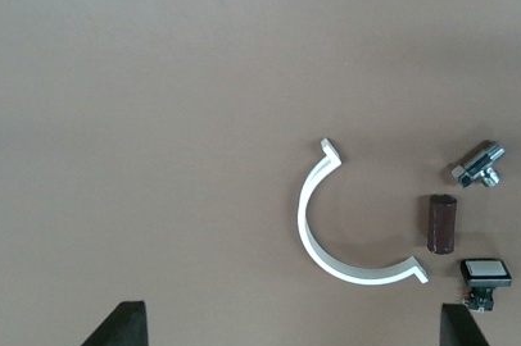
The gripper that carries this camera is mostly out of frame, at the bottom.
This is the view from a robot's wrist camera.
Could you estimate how far the white curved clamp at (411, 267) is from the fingertips of the gripper? 0.42 m
Tell the distance of the fingers tips to the dark stubby cylinder at (442, 203). 0.40 m
